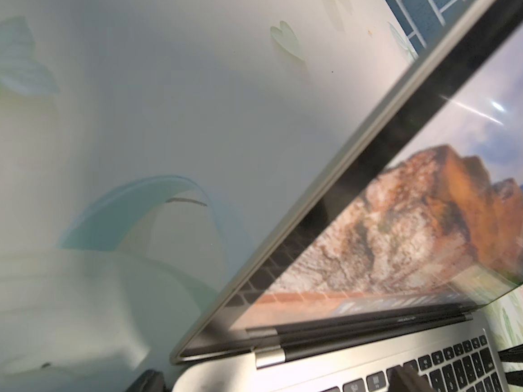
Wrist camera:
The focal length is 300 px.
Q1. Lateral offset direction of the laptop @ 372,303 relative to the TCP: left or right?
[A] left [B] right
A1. [B] right

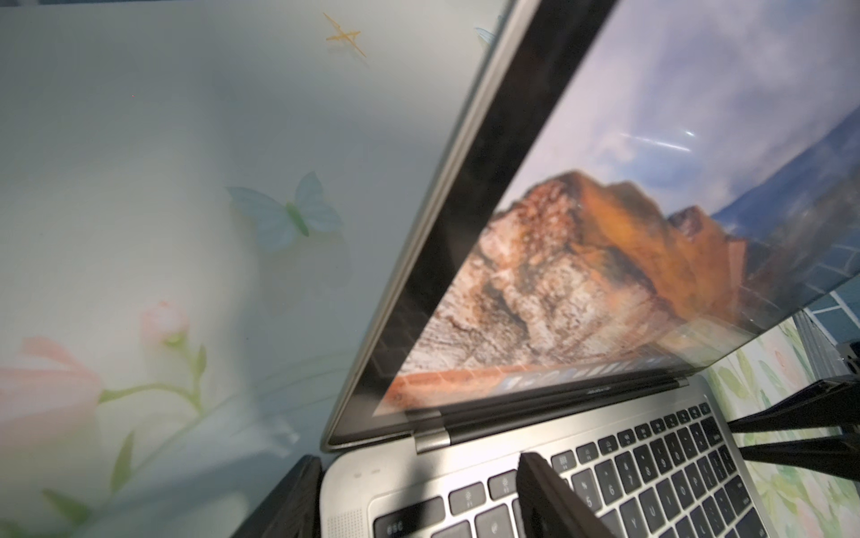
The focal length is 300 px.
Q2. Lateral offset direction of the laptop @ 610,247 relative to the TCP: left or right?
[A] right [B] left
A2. [A] right

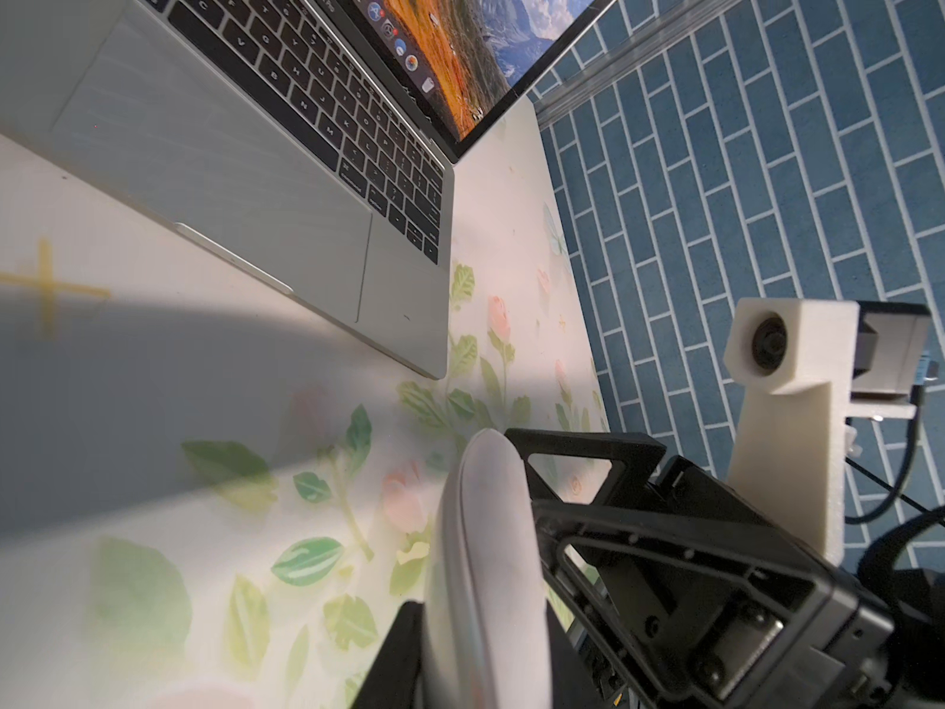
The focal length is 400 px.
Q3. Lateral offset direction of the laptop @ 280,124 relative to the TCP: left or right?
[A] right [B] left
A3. [B] left

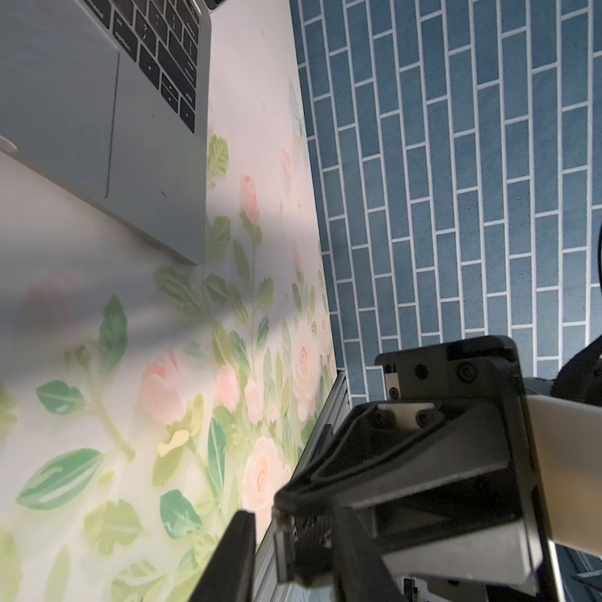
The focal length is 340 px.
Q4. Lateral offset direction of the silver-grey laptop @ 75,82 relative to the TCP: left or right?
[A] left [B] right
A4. [A] left

